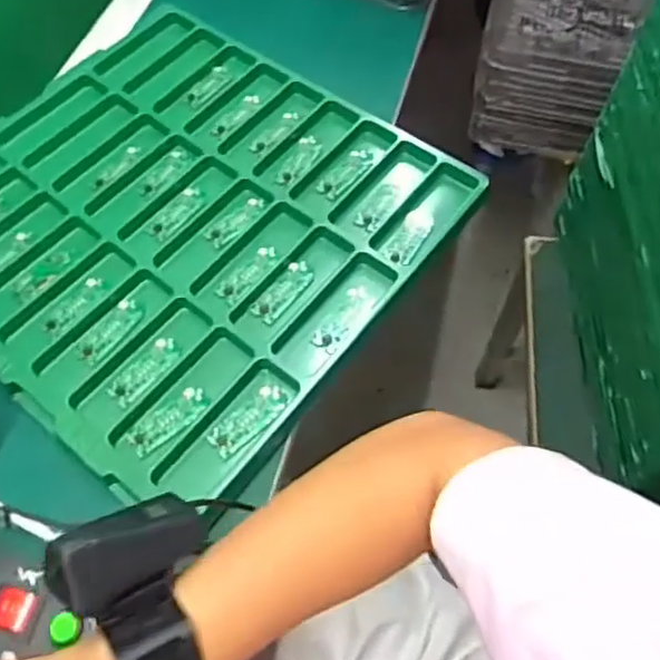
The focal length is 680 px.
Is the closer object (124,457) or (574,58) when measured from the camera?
(124,457)

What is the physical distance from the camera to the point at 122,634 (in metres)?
0.31

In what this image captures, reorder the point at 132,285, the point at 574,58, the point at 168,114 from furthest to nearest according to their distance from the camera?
the point at 574,58 → the point at 168,114 → the point at 132,285

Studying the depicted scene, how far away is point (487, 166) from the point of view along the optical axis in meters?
1.56

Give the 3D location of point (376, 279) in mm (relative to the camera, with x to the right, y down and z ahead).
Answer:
(35, -41, 521)

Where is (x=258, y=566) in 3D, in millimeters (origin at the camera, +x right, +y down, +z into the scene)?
(-36, 116, 352)

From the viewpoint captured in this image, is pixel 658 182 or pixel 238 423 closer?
pixel 238 423

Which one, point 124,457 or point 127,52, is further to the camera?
point 127,52

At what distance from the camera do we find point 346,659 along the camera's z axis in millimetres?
543

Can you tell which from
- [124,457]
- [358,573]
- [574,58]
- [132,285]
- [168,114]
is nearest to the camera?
[358,573]

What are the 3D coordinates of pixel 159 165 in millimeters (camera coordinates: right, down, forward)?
(-152, -148, 585)

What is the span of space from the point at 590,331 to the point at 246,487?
19.13 inches

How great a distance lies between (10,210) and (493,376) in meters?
0.90

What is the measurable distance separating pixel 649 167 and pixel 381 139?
263mm

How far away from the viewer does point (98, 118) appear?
1.979 ft

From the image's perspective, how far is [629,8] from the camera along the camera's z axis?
0.86 m

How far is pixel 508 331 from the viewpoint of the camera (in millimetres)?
1182

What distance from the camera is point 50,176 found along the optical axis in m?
0.57

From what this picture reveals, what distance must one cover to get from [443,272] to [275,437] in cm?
90.1

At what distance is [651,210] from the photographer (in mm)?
632

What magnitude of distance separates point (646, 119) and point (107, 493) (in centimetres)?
57.7

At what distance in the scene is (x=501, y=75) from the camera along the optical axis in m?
0.89

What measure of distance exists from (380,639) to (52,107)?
54.0 cm
